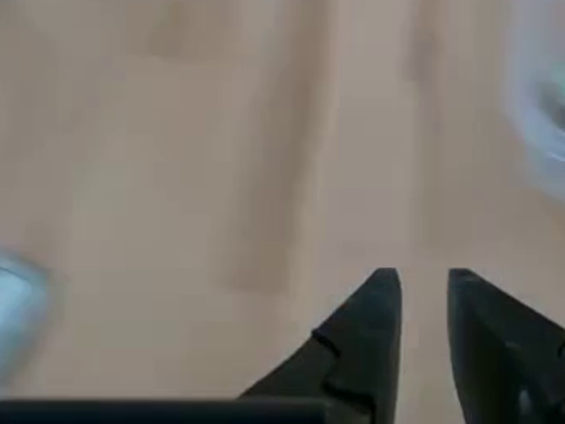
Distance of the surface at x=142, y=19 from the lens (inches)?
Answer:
Roughly 10 inches
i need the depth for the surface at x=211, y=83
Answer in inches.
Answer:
Roughly 9 inches
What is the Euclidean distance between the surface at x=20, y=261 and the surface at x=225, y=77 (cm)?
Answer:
Roughly 11 centimetres
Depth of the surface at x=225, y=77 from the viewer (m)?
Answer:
Roughly 0.24 metres
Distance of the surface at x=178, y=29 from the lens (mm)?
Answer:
Roughly 256 millimetres
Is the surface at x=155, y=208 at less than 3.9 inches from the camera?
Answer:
No
